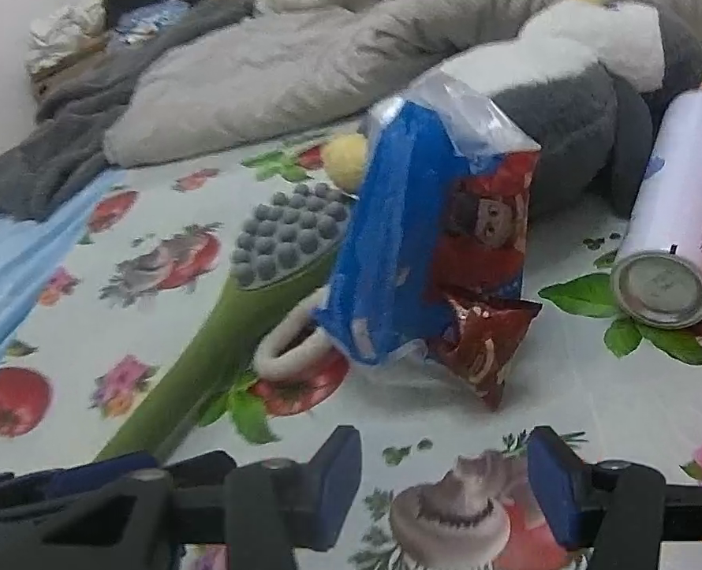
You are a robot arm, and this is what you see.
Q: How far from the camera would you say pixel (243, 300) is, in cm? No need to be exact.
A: 38
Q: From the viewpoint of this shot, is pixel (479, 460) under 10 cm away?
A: no
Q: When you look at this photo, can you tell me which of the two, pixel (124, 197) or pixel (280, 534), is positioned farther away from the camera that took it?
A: pixel (124, 197)
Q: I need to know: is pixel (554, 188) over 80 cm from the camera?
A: no
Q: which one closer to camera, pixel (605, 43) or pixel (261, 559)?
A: pixel (261, 559)
